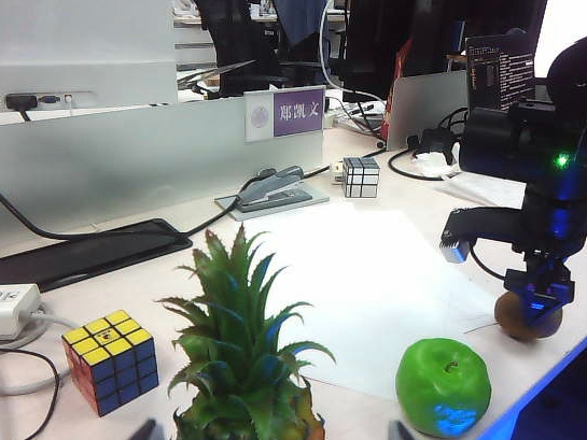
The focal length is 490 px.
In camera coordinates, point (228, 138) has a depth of 85.5 centimeters.
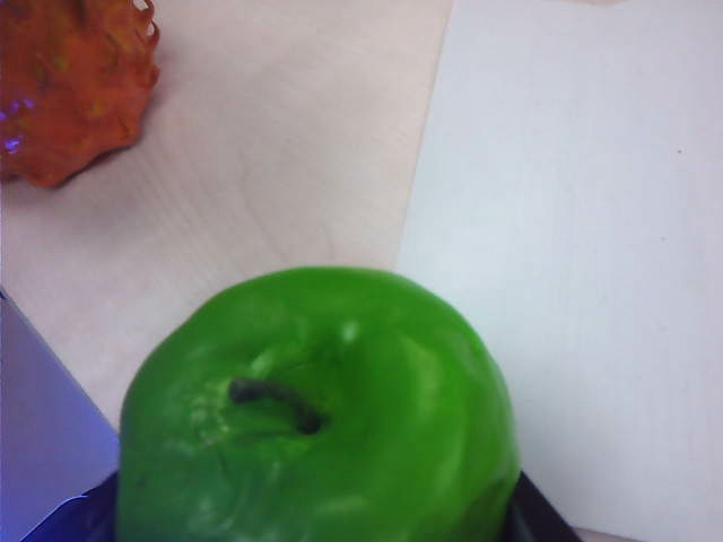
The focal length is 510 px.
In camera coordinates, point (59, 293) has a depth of 17.7 centimeters.
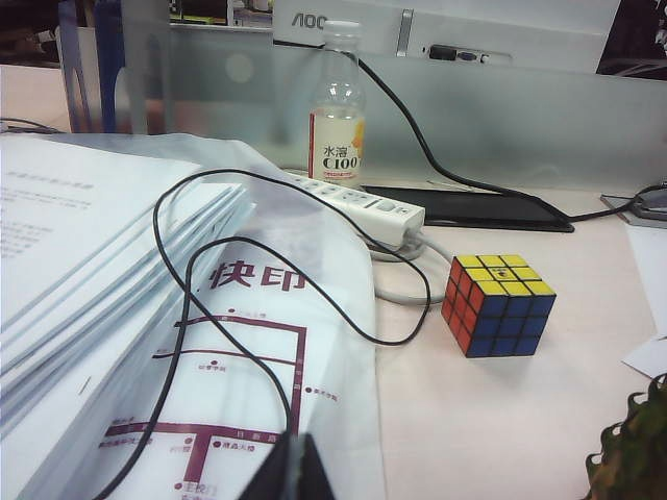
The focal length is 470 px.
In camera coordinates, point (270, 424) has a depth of 25.6 centimeters.
